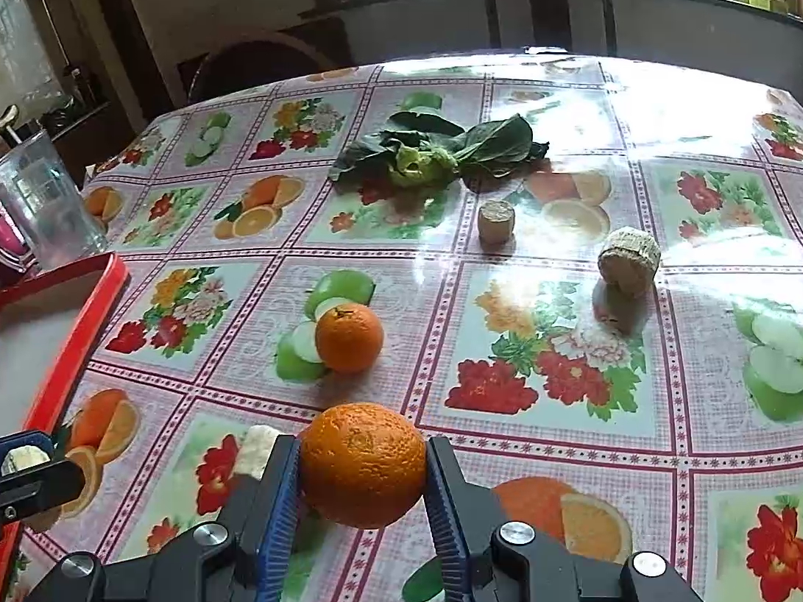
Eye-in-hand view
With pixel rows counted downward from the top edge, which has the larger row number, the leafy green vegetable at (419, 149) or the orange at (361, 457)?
The orange.
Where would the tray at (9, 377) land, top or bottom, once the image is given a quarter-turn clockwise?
Top.
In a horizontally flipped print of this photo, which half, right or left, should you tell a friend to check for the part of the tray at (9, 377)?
Right.
